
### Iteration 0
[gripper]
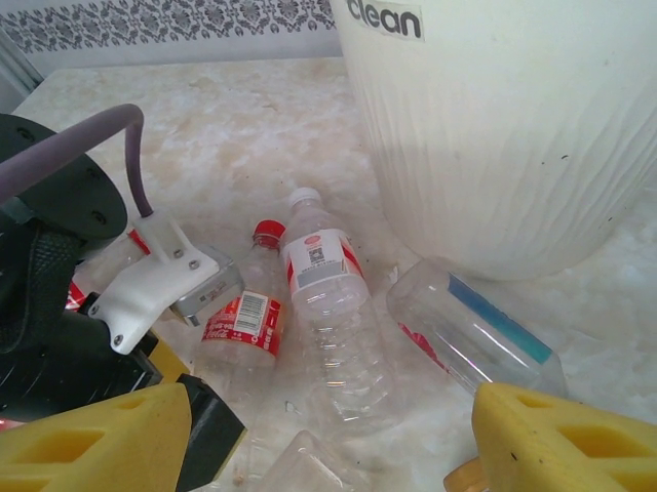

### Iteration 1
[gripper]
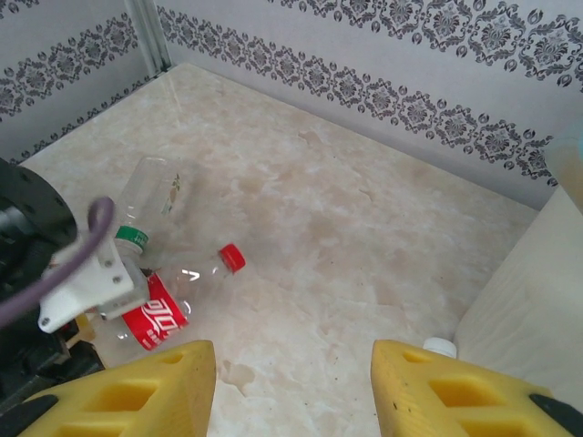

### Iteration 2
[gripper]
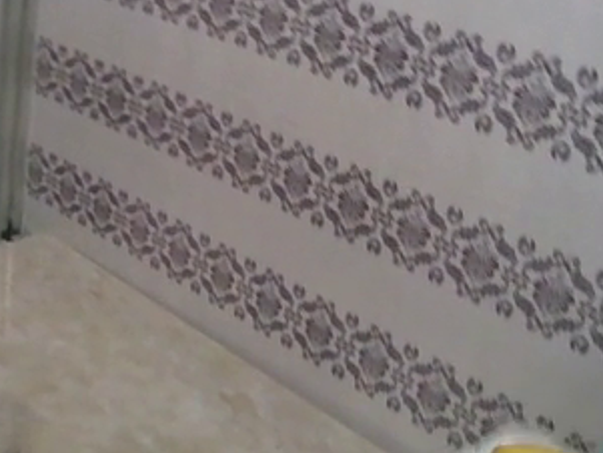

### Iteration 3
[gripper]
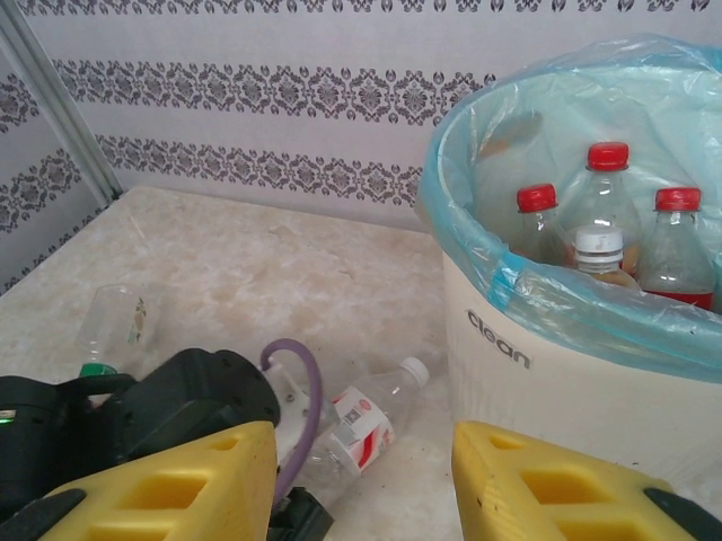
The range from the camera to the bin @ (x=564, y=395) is 24.2 cm.
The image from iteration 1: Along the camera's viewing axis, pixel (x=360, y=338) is 41.0 cm out.
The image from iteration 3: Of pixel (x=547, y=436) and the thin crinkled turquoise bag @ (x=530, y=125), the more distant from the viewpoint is the thin crinkled turquoise bag @ (x=530, y=125).
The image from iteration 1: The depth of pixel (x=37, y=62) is 60.8 cm.
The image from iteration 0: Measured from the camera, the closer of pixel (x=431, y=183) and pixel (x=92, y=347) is pixel (x=92, y=347).
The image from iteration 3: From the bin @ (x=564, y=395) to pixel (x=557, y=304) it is 7.7 cm.
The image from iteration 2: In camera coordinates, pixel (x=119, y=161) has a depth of 85.2 cm.
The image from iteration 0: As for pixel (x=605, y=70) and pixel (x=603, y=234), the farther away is pixel (x=603, y=234).
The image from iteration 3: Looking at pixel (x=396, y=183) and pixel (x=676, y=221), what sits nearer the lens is pixel (x=676, y=221).
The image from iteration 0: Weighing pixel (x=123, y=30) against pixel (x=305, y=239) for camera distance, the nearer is pixel (x=305, y=239).
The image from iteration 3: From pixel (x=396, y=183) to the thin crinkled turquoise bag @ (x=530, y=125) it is 30.9 cm.
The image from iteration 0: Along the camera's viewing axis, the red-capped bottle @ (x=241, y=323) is 31.2 cm out.
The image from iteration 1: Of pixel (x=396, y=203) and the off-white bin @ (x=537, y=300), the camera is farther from pixel (x=396, y=203).
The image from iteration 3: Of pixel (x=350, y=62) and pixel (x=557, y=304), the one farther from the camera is pixel (x=350, y=62).
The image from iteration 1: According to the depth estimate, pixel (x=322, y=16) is 52.5 cm from the camera.
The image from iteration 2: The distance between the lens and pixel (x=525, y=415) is 66.0 cm.
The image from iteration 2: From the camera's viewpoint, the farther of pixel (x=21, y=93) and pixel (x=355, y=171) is pixel (x=21, y=93).
